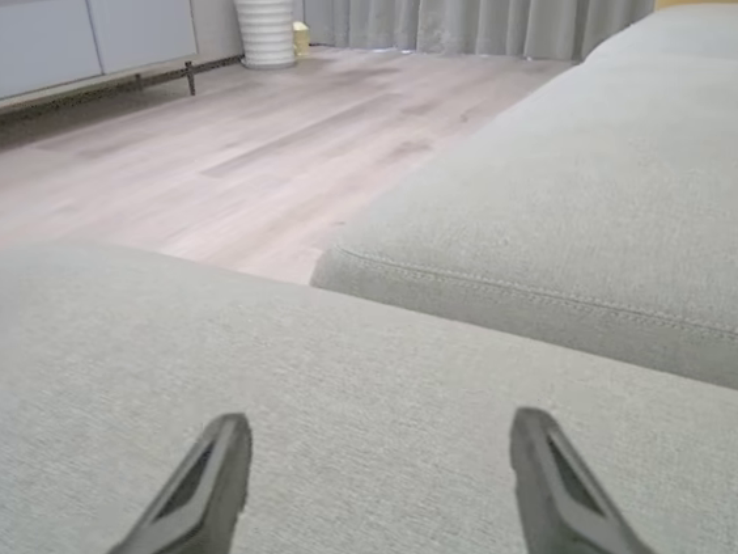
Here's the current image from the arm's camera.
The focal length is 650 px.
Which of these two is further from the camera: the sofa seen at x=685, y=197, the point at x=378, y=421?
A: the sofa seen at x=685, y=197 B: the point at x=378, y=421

A: the sofa seen at x=685, y=197

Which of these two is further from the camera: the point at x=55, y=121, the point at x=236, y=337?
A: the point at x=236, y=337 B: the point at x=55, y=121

B: the point at x=55, y=121

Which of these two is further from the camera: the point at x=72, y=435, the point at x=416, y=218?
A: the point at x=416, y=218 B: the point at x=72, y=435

A: the point at x=416, y=218

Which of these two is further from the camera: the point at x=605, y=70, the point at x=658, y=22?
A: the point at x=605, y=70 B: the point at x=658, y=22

B: the point at x=658, y=22

